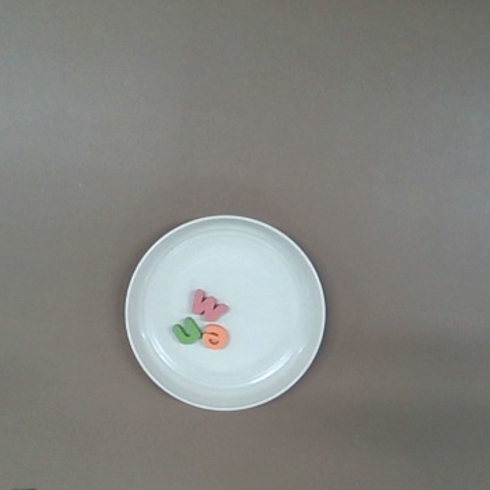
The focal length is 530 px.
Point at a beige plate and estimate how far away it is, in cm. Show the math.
Position in the image: (268, 277)
Opposite edges: (125, 313), (325, 313)
Apparent size = 325 - 125 = 200 px
Real size ≈ 19.9 cm
Depth = focal length * real size / apparent size = 530 * 19.9 / 200 = 52.7 cm
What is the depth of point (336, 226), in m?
0.531
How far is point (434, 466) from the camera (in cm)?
58.1
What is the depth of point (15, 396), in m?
0.571
